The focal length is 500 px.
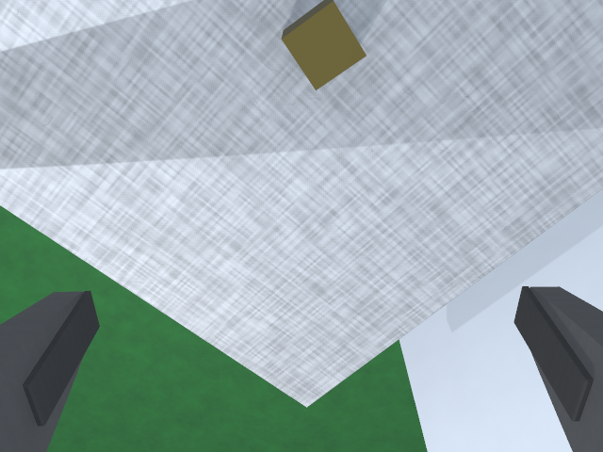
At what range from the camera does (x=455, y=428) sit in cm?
70.1

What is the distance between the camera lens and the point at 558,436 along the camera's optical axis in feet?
1.920

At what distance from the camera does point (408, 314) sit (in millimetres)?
495

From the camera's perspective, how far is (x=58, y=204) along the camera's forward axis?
0.435 m

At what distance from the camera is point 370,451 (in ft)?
5.908

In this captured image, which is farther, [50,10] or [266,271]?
[266,271]

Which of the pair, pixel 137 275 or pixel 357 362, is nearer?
pixel 137 275

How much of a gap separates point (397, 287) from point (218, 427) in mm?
1461

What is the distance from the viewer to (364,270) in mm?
469

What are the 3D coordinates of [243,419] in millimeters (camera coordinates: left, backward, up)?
(199, -1718, -665)

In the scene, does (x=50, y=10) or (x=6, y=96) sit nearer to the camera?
(x=50, y=10)

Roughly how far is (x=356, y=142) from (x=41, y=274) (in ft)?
4.268

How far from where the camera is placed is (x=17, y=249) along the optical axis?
1.384 meters

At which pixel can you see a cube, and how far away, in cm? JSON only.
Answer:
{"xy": [322, 43], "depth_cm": 33.2}

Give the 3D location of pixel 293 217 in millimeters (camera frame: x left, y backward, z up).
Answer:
(7, -441, 8)

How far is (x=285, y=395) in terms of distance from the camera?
1664 mm

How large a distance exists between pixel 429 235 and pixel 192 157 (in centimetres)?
21.8

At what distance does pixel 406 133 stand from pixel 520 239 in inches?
5.95
